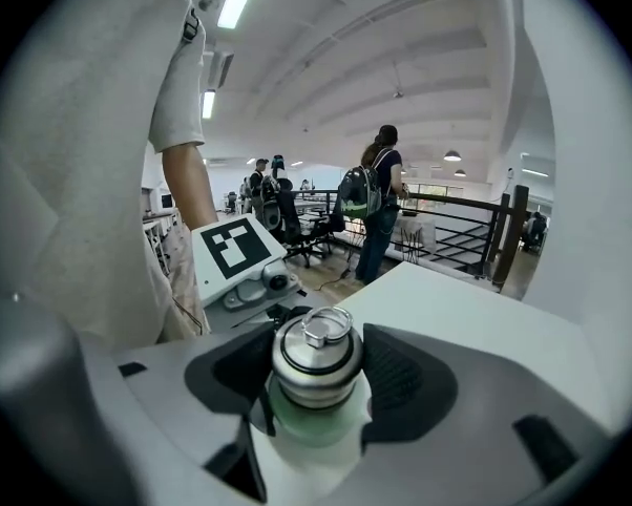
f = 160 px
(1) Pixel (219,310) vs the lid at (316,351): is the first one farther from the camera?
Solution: yes
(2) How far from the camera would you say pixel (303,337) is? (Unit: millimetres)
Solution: Approximately 85 millimetres.
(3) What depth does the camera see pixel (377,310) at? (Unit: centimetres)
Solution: The camera is 29.7 centimetres from pixel (377,310).
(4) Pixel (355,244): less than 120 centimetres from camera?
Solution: no
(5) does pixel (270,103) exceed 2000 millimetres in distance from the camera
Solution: yes
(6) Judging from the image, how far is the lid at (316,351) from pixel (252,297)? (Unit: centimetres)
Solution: 8.8 centimetres
